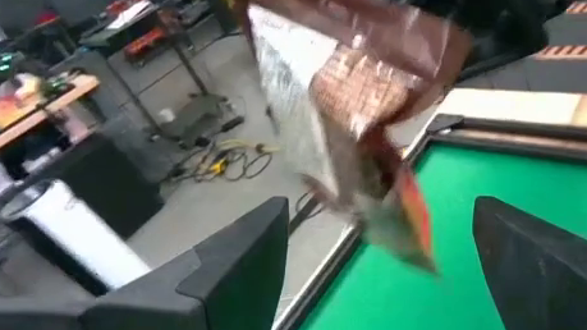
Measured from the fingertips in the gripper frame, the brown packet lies 7 millimeters left, 40 millimeters up and 6 millimeters forward.
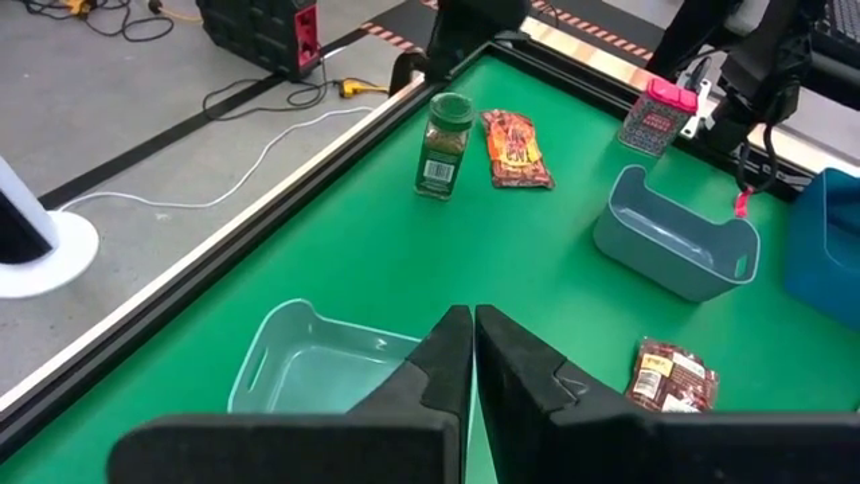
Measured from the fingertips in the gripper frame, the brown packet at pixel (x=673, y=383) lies 200 millimeters right, 188 millimeters down and 221 millimeters forward.
